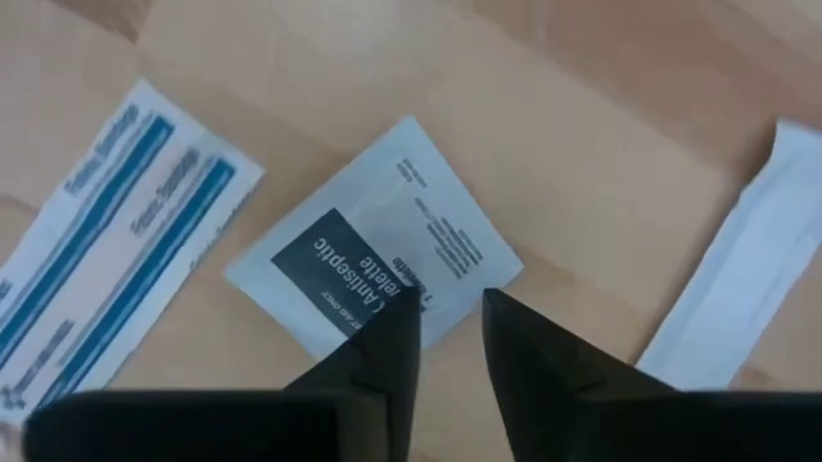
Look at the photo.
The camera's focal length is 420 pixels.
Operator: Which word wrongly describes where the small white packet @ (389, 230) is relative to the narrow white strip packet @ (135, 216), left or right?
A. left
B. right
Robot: A.
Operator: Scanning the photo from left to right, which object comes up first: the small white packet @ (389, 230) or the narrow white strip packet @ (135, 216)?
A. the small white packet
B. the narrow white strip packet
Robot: B.
